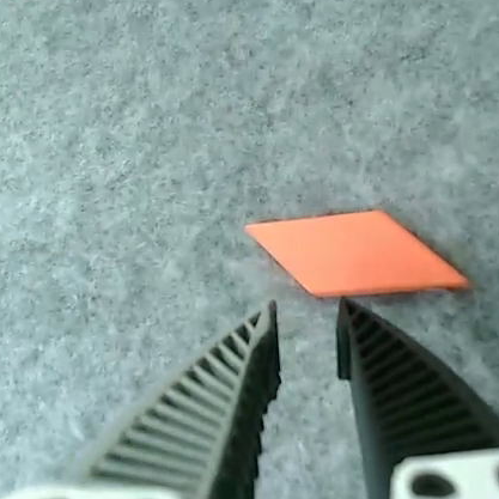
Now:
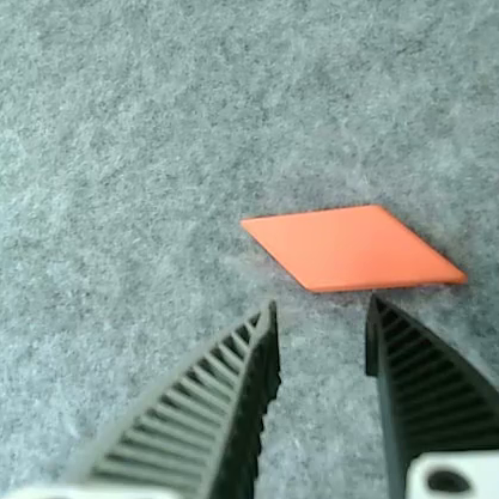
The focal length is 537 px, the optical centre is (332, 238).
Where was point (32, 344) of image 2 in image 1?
[38, 347]
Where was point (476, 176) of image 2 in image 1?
[479, 182]
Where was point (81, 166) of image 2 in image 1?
[87, 171]
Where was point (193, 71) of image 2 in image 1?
[197, 76]
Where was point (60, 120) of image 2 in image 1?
[66, 125]
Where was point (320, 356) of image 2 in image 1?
[323, 360]
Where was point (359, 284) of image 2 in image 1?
[363, 289]
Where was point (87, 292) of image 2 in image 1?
[93, 296]
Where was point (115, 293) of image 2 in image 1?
[120, 297]
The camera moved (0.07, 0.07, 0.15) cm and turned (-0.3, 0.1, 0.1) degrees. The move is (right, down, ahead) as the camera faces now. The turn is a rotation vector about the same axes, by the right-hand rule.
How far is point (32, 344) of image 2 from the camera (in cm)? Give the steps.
Same point in image 1: (38, 347)
Lens distortion: small
Corrected for the turn = (38, 347) rotated by (0.3, -0.1, -0.1) degrees = (37, 345)
Parallax in x = 37 - 32 = 5 px, too small to triangulate
Depth by eye ≈ 19.7 cm
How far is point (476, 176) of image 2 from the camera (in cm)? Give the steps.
Same point in image 1: (479, 182)
Lens distortion: small
Corrected for the turn = (479, 182) rotated by (0.3, -0.1, -0.1) degrees = (478, 179)
Parallax in y = 179 - 176 = 3 px, too small to triangulate
Depth by eye ≈ 16.0 cm
